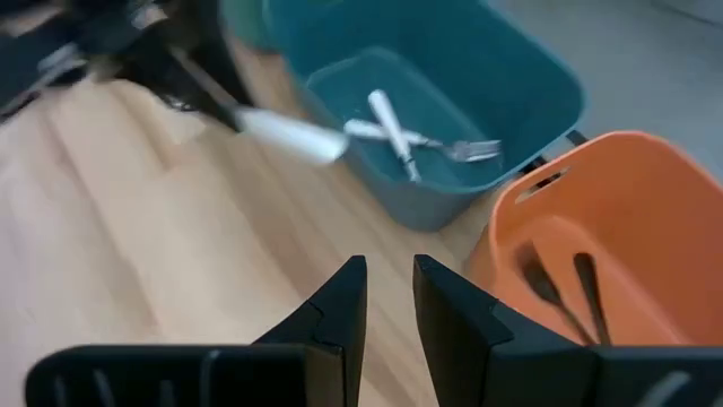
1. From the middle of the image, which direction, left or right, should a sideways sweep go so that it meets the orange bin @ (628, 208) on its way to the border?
right
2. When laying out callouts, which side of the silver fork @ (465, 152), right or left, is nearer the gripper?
left
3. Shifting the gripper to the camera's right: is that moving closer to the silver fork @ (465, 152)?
yes
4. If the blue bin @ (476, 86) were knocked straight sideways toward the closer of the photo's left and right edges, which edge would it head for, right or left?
right
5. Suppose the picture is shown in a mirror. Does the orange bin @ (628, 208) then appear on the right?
no
